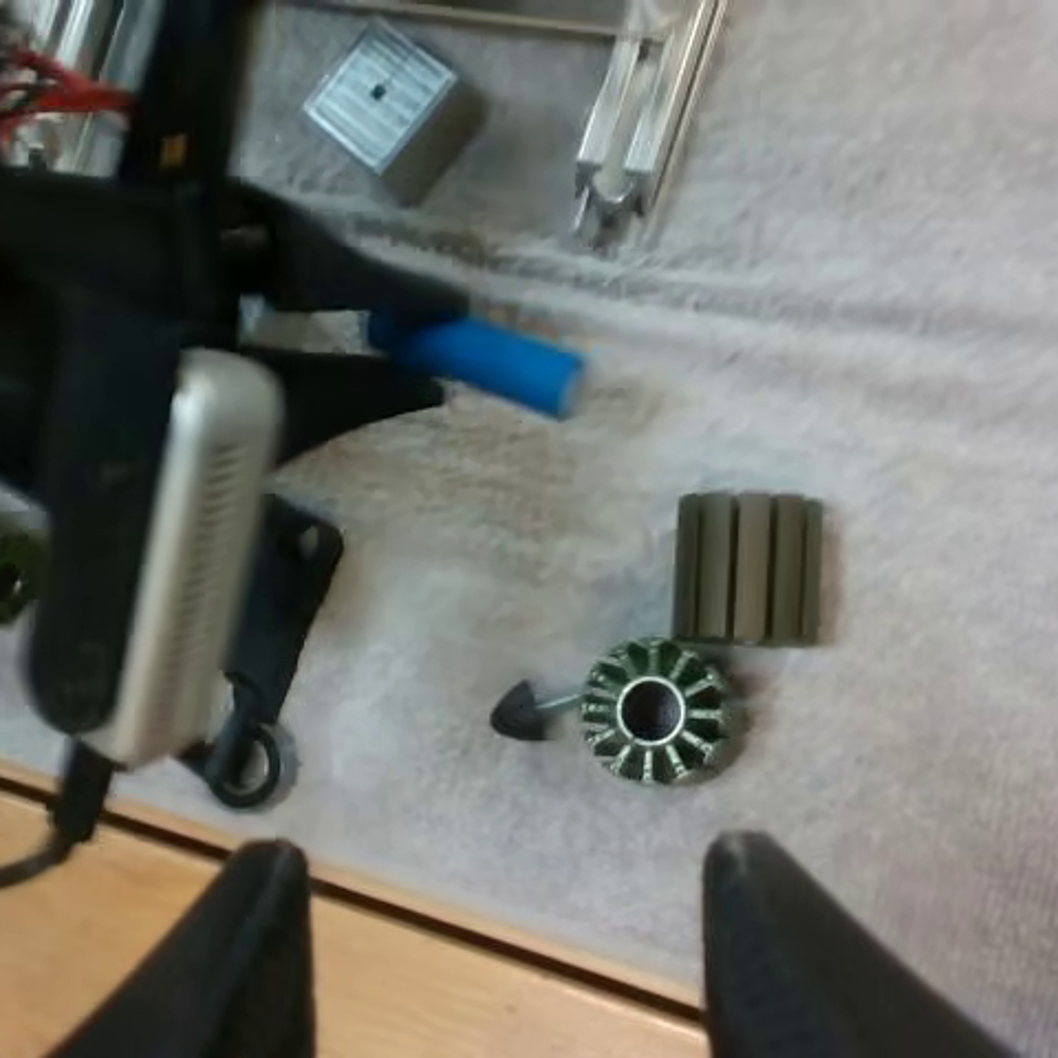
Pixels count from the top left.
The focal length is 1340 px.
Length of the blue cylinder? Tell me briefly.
Roughly 6.2 cm at its longest.
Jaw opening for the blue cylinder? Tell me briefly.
Looks like 1.7 cm.
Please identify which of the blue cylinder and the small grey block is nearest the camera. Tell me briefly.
The blue cylinder is closer to the camera.
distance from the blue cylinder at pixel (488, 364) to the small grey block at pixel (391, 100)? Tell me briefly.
About 12.2 cm, straight-line.
